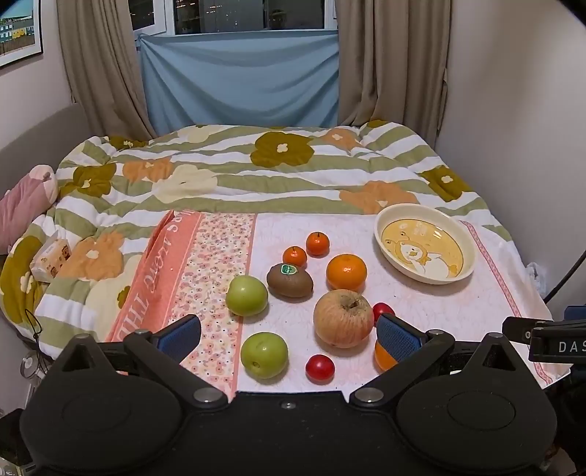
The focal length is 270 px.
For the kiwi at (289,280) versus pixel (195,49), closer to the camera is the kiwi at (289,280).
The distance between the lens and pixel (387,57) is 102.7 centimetres.
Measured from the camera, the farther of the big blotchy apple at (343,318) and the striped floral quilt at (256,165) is the striped floral quilt.
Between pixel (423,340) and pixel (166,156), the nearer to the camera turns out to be pixel (423,340).
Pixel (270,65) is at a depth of 127.8 centimetres.
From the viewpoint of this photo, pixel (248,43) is 117.2 centimetres away.
